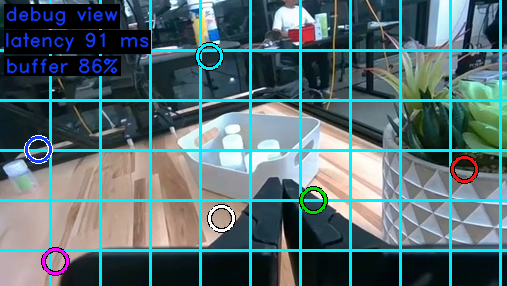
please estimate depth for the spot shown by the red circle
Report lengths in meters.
0.171 m
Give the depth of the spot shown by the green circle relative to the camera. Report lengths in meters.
0.082 m
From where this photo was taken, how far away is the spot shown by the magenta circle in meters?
0.352 m
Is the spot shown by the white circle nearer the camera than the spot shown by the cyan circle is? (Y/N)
Y
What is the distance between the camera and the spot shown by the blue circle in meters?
0.732 m
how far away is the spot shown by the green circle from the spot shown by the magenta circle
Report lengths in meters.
0.409 m
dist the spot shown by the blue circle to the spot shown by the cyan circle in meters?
0.841 m
